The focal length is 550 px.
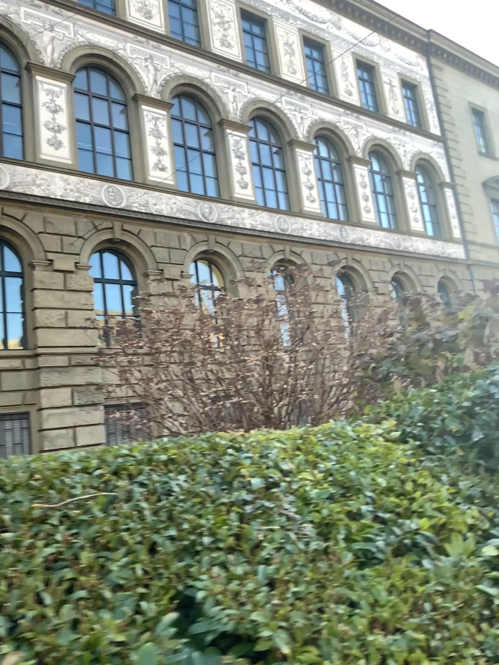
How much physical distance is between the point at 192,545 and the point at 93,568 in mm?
262

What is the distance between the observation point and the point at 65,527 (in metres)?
1.37

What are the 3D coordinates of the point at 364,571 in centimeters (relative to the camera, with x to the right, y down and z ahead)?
(29, 63, 140)

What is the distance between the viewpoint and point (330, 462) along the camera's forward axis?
2008 mm

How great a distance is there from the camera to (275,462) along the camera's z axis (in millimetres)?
1947

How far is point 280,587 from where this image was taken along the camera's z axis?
1.28 metres

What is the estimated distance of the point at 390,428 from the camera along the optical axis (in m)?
2.49

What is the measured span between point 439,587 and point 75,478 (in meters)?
1.05

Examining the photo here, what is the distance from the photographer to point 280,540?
4.85 ft

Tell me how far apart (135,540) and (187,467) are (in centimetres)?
47

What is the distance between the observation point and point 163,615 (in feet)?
3.72

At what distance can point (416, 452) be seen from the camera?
2.28m

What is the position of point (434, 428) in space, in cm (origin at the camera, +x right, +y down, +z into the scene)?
(82, 46, 244)

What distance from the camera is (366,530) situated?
1.62m

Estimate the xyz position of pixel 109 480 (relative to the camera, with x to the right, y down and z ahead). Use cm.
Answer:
(-42, 47, 165)

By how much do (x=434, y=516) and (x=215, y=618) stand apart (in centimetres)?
90
